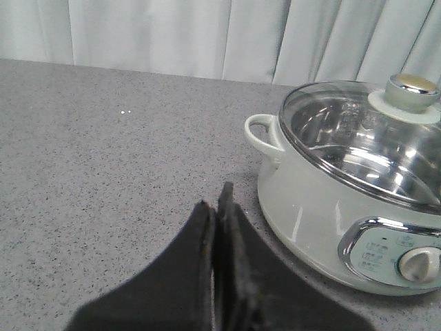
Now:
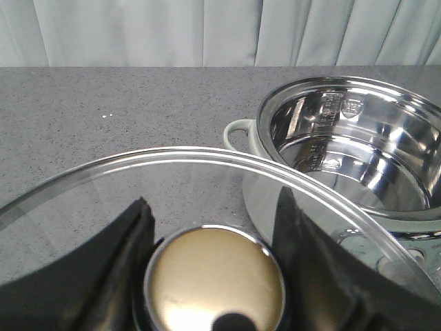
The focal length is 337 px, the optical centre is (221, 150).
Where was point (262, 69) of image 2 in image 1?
[279, 87]
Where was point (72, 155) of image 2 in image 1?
[88, 143]
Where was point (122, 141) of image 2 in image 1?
[138, 135]
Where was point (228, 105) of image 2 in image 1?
[244, 115]
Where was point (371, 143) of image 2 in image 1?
[388, 156]
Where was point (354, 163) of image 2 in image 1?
[370, 175]
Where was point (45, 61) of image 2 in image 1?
[70, 59]
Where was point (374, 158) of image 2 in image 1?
[391, 171]
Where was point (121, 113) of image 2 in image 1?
[139, 111]
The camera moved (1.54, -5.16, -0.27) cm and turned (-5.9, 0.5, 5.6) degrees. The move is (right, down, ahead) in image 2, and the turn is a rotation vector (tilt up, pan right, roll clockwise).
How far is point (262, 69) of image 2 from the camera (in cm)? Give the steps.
Same point in image 1: (279, 87)
Lens distortion: small
Corrected for the turn = (279, 87) rotated by (5.9, -0.5, -5.6) degrees = (269, 45)
Disparity in y = 45 - 69 = -24 px
Pixels from centre = 45 - 150 = -105 px
Depth = (focal length · move down - pixels from centre · move ahead) / disparity = (337 · (-5.16) - (-105) · (-0.27)) / (-24) = (-1738.92 - 28.35) / (-24) = -1767.27 / (-24) = 73.6 cm
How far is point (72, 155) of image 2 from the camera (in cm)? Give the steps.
Same point in image 1: (88, 143)
Lens distortion: small
Corrected for the turn = (88, 143) rotated by (5.9, -0.5, -5.6) degrees = (82, 121)
Disparity in y = 121 - 155 = -34 px
Pixels from centre = 121 - 150 = -29 px
Depth = (focal length · move down - pixels from centre · move ahead) / disparity = (337 · (-5.16) - (-29) · (-0.27)) / (-34) = (-1738.92 - 7.83) / (-34) = -1746.75 / (-34) = 51.4 cm
